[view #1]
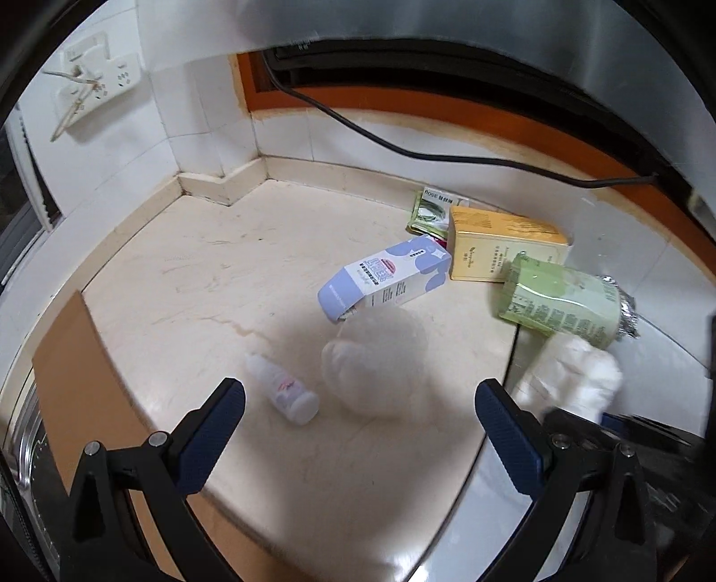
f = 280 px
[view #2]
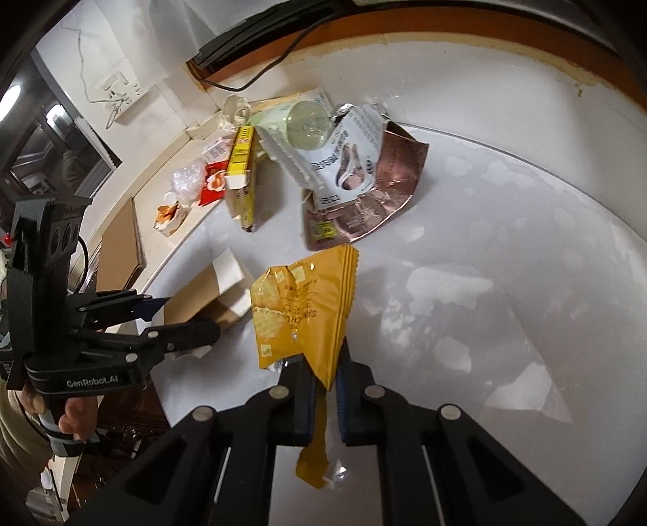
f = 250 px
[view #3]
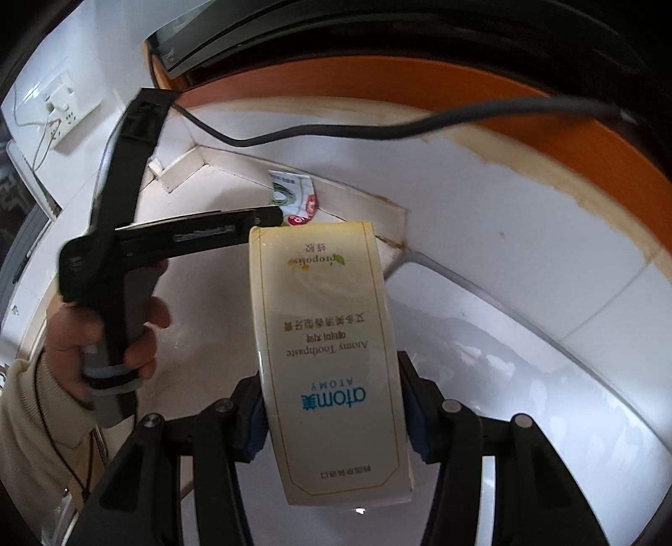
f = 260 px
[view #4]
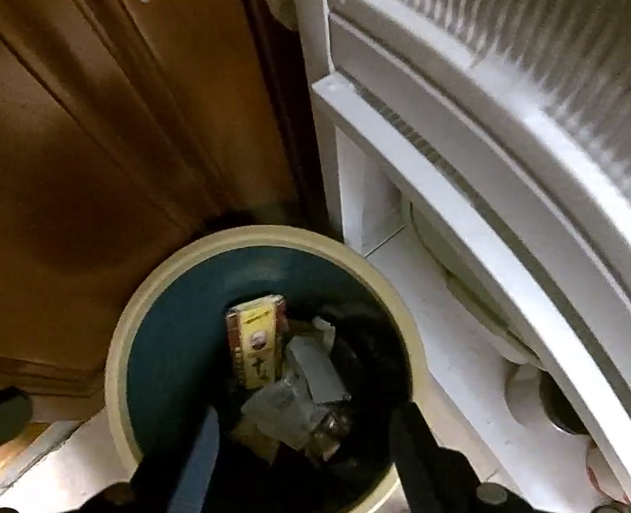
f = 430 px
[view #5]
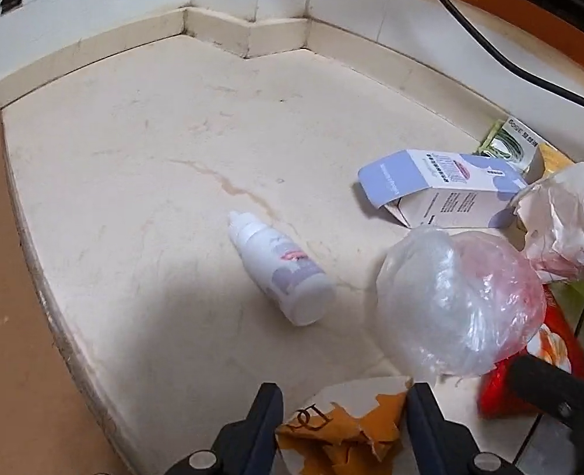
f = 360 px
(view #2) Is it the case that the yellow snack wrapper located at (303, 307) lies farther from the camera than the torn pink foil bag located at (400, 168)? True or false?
False

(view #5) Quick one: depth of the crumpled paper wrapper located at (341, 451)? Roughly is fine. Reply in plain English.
The camera is 9 cm from the crumpled paper wrapper located at (341, 451).

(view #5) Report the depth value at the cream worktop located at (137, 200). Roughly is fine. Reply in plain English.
It's 20 cm away.

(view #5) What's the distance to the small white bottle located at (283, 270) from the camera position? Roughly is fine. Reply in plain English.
14 cm from the camera.

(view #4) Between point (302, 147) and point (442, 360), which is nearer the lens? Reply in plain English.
Pretty sure it's point (302, 147).

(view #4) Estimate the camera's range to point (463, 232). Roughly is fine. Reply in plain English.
The camera is 14 cm from point (463, 232).

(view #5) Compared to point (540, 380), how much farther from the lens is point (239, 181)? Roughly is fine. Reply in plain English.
That's about 11 cm.

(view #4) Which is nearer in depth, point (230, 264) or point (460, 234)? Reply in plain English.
Pretty sure it's point (460, 234).

